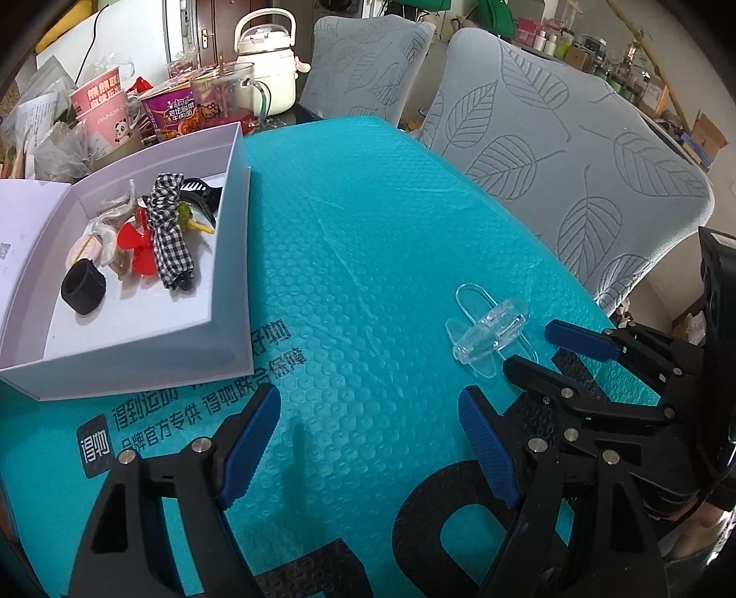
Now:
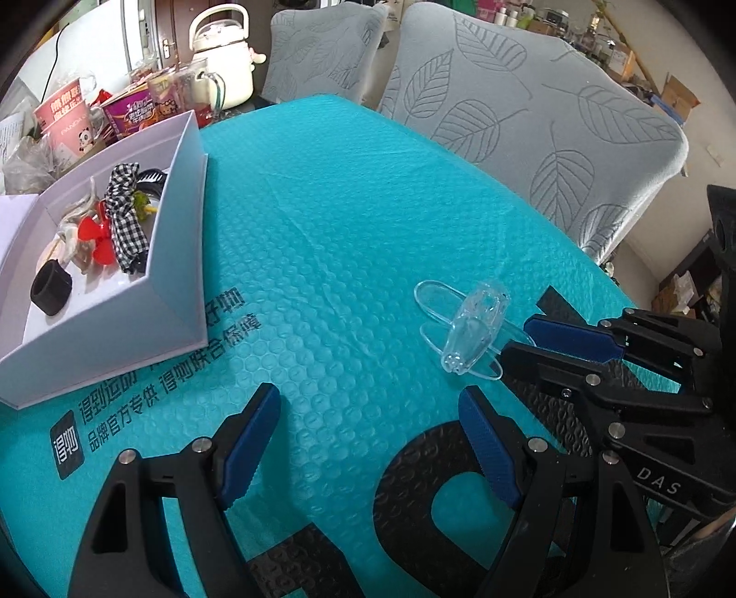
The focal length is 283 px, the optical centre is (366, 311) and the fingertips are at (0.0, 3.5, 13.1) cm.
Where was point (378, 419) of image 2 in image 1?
[405, 454]
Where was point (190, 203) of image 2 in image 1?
[236, 223]
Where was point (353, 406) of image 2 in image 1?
[385, 443]
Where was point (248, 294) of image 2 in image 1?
[294, 328]
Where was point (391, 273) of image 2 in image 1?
[427, 318]
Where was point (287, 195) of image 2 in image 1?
[332, 226]
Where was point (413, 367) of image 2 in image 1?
[440, 410]
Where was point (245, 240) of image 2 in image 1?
[291, 271]
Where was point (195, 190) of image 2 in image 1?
[240, 209]
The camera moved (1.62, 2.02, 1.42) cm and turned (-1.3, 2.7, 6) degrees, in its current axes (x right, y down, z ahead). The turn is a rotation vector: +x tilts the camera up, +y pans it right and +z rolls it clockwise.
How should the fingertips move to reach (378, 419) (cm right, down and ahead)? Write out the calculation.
Match in image 1: (405, 454)
Lens distortion: too large to triangulate
Depth by eye ≈ 11.9 cm
Right of the camera ≈ 0.5 cm
Down from the camera ≈ 4.8 cm
Offset = (right, down, depth) − fingertips = (0.5, 4.8, 11.9) − (0.0, 3.5, 13.1) = (0.5, 1.3, -1.2) cm
Between the fingers? yes
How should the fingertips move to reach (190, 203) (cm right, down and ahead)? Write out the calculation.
Match in image 1: (236, 223)
Lens distortion: too large to triangulate
Depth by eye ≈ 14.8 cm
Right of the camera ≈ -11.4 cm
Down from the camera ≈ -7.0 cm
Offset = (right, down, depth) − fingertips = (-11.4, -7.0, 14.8) − (0.0, 3.5, 13.1) = (-11.4, -10.5, 1.7) cm
Between the fingers? no
